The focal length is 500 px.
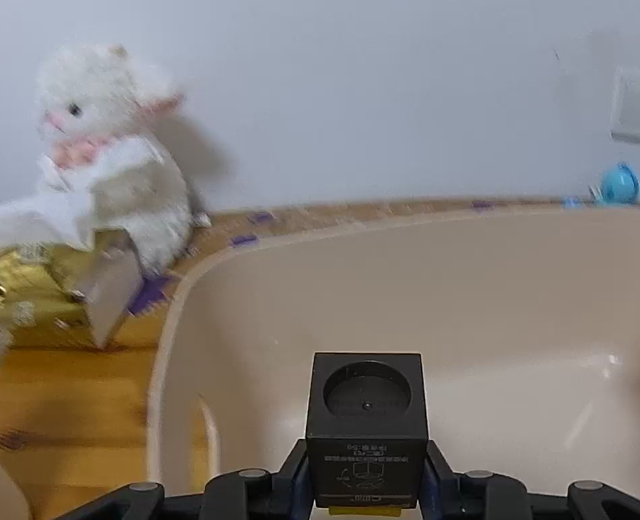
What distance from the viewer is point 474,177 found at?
1.911ft

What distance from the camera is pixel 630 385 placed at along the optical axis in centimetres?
29.0

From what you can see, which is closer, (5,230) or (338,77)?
(5,230)

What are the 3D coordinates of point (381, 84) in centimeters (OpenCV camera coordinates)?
(6.4, -19.5, 52.7)

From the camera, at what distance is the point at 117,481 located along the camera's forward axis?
270 millimetres

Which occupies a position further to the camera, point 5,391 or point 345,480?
point 5,391

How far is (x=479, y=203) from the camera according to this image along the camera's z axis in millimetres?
584

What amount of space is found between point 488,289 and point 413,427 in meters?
0.185

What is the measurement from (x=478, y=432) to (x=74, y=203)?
0.353m

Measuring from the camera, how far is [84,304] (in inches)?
14.37

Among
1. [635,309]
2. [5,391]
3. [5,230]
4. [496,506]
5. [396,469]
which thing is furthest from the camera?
[5,230]

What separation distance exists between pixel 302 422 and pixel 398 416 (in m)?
0.182

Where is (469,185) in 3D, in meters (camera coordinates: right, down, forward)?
(0.180, -0.094, 0.589)

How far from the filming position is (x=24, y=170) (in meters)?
0.552

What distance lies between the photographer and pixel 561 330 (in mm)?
309

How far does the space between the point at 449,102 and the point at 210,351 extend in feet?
1.383

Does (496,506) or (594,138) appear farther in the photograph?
(594,138)

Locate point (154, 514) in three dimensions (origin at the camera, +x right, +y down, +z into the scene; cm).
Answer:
(-3.2, 4.6, 8.1)

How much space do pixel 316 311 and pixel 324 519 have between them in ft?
0.373

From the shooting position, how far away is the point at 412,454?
0.119 m

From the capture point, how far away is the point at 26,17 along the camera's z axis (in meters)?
0.456

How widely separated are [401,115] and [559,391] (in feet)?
1.178

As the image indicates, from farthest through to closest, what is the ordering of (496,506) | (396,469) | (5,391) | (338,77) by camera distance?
(338,77), (5,391), (396,469), (496,506)
